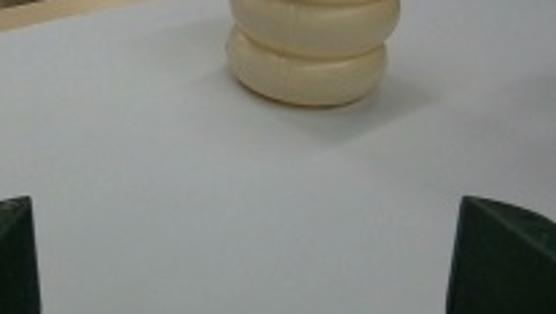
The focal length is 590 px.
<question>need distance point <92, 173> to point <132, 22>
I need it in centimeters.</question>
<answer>Straight line: 19.9 cm.</answer>
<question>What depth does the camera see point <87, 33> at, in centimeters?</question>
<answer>Roughly 42.7 cm from the viewpoint.</answer>
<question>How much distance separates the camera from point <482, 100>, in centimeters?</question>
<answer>About 40.6 cm.</answer>
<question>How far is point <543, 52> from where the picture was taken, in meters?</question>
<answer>The depth is 0.485 m.</answer>
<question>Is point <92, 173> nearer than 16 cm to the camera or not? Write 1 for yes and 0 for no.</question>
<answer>0</answer>
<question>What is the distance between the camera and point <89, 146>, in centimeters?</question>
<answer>It's about 30.8 cm away.</answer>
